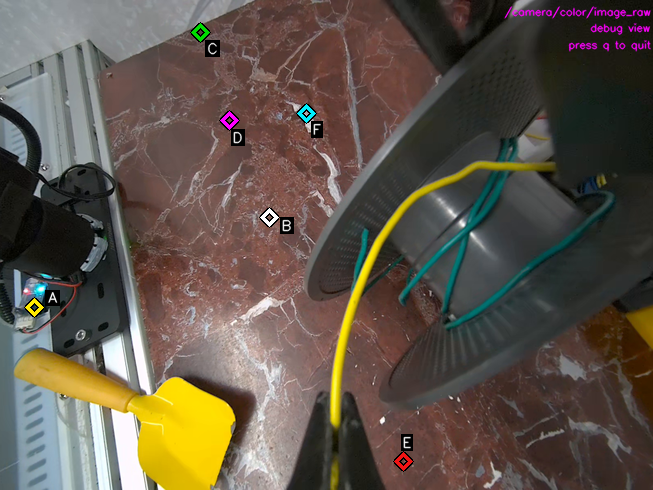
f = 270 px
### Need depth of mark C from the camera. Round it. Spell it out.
Sixteen inches.

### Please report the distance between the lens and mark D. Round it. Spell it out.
Thirteen inches.

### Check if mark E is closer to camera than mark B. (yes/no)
Yes.

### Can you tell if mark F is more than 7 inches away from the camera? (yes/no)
Yes.

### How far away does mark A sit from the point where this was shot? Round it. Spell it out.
Eleven inches.

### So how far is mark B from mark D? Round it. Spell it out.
Five inches.

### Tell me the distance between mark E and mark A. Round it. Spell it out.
Fifteen inches.

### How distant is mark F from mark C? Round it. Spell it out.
Eight inches.

